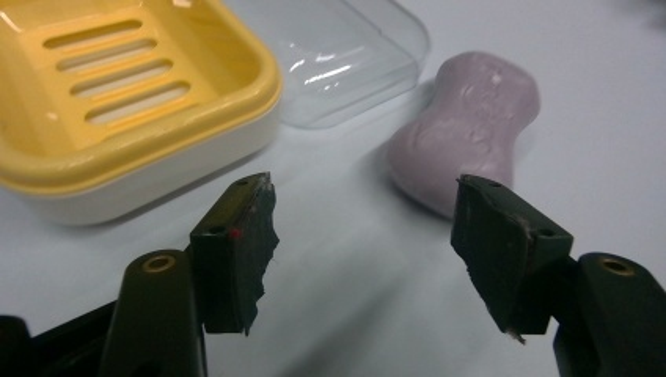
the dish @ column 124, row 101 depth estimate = 14.7 cm
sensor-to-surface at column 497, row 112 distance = 14.2 cm
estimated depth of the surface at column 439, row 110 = 14.1 cm
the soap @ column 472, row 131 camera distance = 13.4 cm
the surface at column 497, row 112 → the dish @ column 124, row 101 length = 15.9 cm
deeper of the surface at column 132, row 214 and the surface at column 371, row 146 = The surface at column 371, row 146
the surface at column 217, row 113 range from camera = 11.5 cm
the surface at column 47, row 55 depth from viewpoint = 15.3 cm
